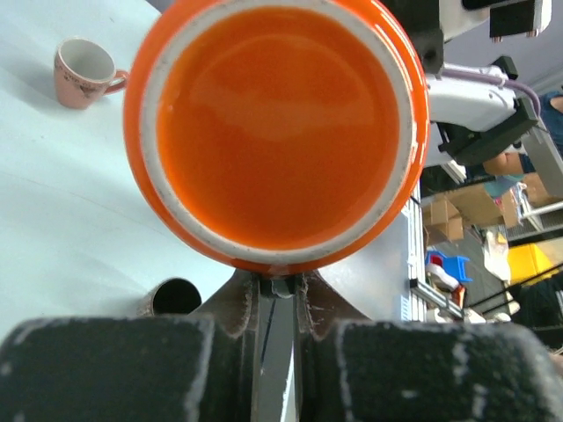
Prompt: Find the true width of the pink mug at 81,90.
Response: 85mm

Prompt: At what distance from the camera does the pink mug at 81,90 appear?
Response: 460mm

